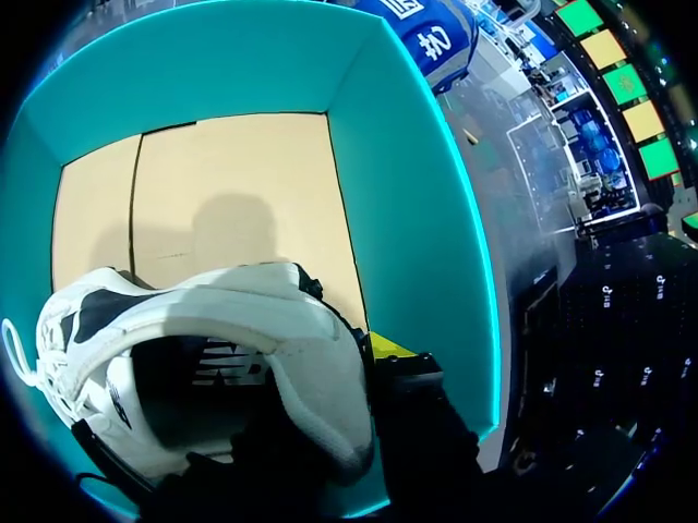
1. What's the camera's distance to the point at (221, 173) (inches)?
approximately 6.9 inches
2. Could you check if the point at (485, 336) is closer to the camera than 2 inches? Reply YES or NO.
NO
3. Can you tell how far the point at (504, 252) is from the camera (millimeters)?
approximately 1655 millimeters
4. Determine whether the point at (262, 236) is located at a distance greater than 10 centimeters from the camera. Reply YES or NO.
YES
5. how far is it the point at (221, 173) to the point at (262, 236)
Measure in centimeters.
approximately 7.1 centimeters
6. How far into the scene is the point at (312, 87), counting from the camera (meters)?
approximately 0.180 meters
